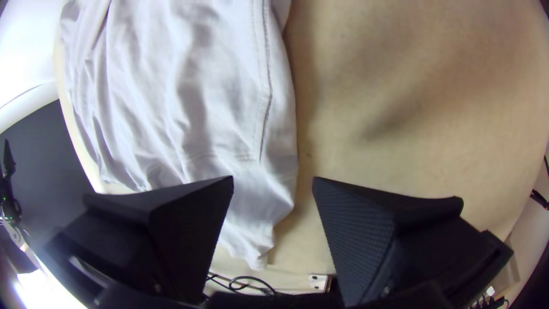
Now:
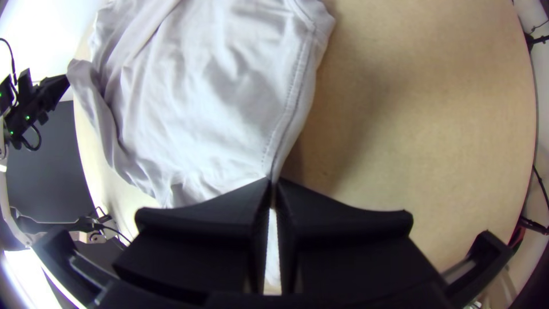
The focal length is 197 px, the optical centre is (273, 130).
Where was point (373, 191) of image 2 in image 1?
[370, 174]
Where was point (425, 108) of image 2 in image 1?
[436, 71]
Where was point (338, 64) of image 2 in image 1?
[313, 14]
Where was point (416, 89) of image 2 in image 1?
[424, 45]
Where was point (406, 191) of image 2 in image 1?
[410, 173]
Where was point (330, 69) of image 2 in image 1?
[302, 21]
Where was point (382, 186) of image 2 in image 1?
[381, 167]
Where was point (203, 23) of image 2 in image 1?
out of view
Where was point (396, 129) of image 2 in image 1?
[398, 97]
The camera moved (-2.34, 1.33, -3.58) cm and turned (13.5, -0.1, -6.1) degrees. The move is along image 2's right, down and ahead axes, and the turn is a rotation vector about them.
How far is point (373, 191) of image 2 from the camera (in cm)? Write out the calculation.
Match in image 1: (370, 174)
Lens distortion: too large to triangulate
Depth by eye ≈ 15.1 cm
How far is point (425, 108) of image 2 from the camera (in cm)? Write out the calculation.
Match in image 1: (436, 71)
Lens distortion: too large to triangulate
Depth by eye ≈ 12.5 cm
